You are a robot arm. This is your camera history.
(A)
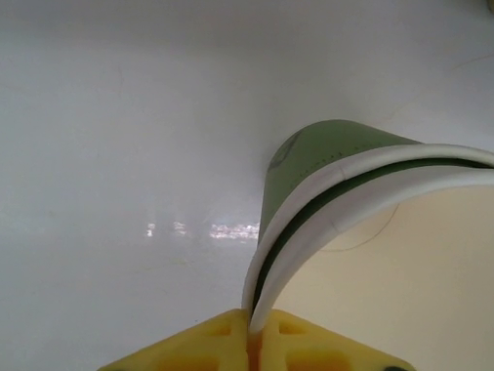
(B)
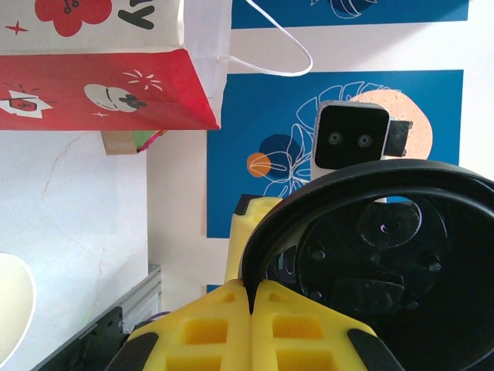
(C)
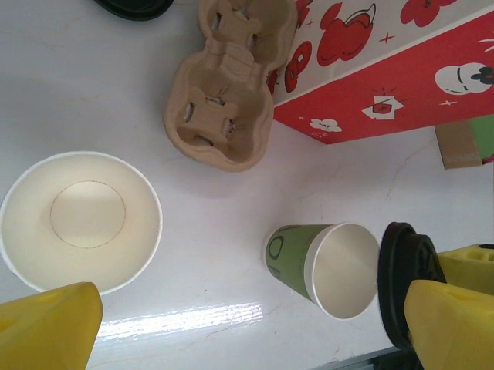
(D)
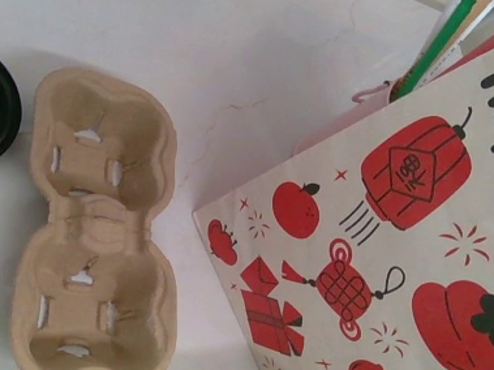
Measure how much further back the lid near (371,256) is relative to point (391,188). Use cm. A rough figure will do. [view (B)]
2 centimetres
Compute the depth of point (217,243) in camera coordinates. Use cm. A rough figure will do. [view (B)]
79 centimetres
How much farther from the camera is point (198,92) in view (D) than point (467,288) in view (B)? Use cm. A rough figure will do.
37 centimetres
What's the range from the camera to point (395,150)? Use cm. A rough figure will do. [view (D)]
28 centimetres
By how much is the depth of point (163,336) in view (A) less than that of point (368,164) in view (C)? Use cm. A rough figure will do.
21 centimetres
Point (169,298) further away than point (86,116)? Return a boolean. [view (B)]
True
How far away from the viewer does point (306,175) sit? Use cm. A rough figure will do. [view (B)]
76 centimetres
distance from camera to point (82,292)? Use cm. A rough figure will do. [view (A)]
22 centimetres
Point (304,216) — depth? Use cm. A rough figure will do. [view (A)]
8 centimetres
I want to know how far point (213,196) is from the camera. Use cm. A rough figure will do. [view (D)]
44 centimetres
